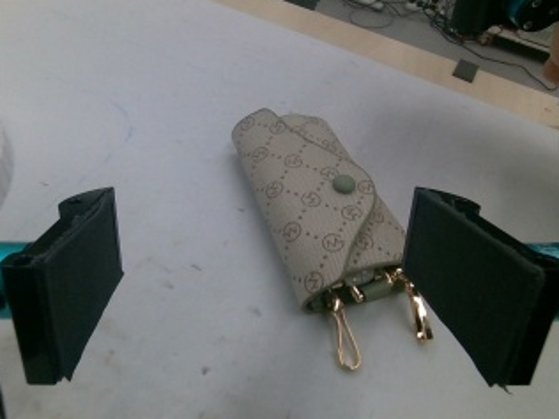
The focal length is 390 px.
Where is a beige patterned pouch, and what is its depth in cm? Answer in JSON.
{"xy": [338, 236], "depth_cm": 15.6}
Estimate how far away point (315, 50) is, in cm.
34.5
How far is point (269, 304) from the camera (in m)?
0.164
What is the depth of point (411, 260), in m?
0.101
